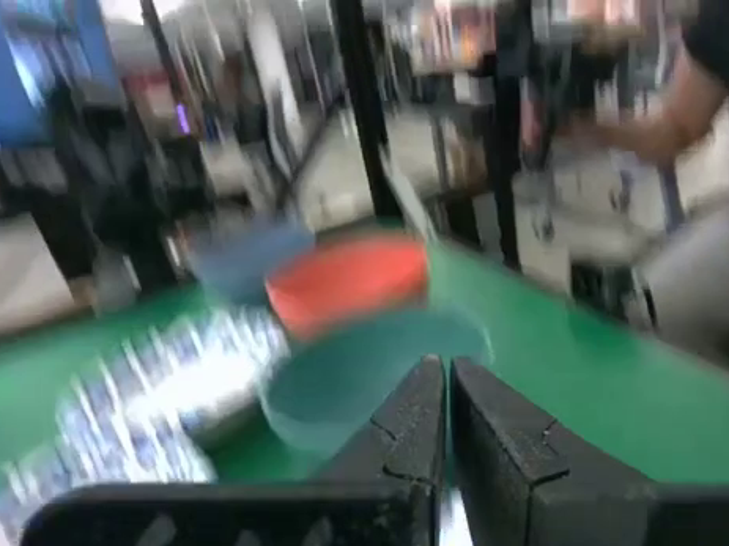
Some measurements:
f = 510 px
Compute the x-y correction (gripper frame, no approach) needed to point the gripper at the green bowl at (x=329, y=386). Left by 6.3 centimetres; down by 14.1 centimetres
